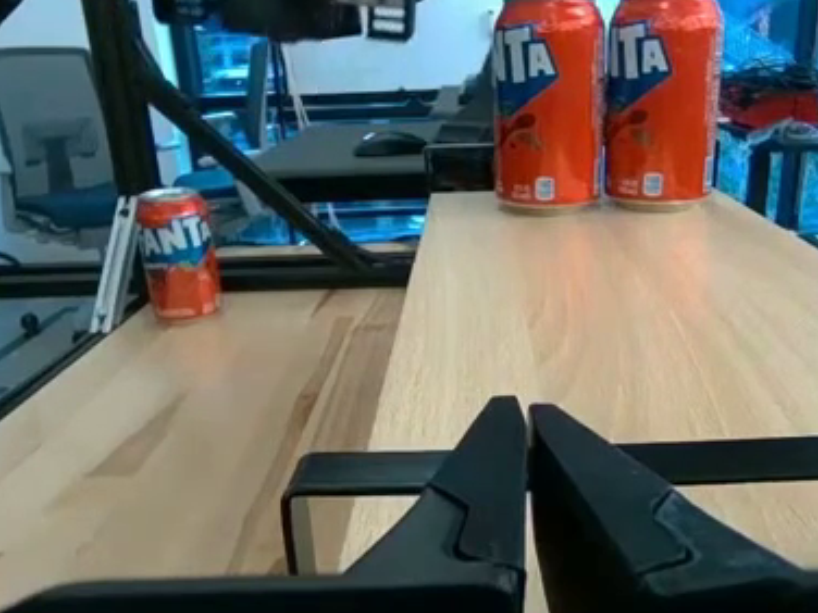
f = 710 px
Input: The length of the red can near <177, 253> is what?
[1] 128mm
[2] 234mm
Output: 1
